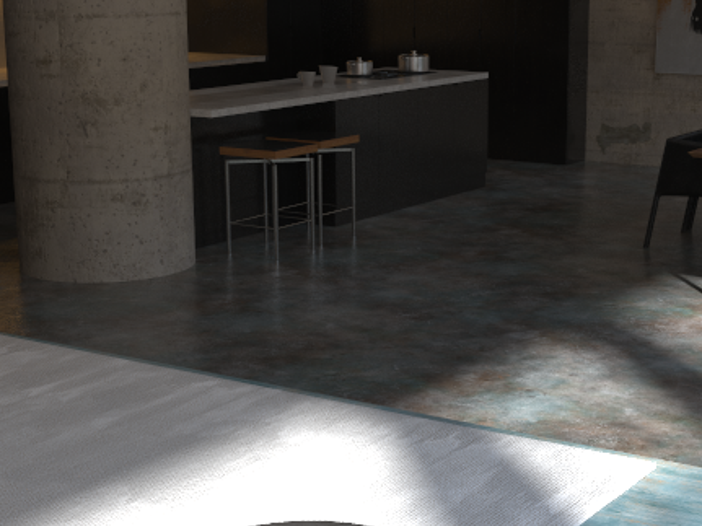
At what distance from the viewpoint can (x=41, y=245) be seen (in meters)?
8.70

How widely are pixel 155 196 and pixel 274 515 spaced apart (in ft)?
16.7

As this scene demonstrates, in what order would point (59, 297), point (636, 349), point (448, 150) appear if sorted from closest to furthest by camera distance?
1. point (636, 349)
2. point (59, 297)
3. point (448, 150)

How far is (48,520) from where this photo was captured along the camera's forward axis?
3.79 meters

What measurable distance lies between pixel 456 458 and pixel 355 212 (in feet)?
21.0

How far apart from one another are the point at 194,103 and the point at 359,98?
4.58 ft

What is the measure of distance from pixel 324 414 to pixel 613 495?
3.60ft

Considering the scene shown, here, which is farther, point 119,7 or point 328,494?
point 119,7

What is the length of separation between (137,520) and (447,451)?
97 cm

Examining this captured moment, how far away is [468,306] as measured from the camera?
7.95 m

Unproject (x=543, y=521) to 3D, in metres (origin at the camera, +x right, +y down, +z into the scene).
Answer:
(0.50, 0.67, 3.72)

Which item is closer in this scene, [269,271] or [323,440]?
[323,440]

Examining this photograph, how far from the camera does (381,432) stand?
14.6 ft

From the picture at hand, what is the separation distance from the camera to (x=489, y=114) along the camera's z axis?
13.6m

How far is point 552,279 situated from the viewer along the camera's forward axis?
860 centimetres

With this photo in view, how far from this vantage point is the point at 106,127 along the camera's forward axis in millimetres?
8465

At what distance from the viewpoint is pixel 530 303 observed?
800 centimetres

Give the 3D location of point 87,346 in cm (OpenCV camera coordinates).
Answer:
(-131, 41, 725)

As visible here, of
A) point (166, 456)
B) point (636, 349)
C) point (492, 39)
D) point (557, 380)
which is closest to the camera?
point (166, 456)

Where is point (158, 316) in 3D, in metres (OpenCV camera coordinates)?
(-1.03, 0.29, 7.81)

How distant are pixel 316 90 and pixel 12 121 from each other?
2.42 metres

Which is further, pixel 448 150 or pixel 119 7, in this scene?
pixel 448 150

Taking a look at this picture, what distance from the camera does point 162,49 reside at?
28.1ft
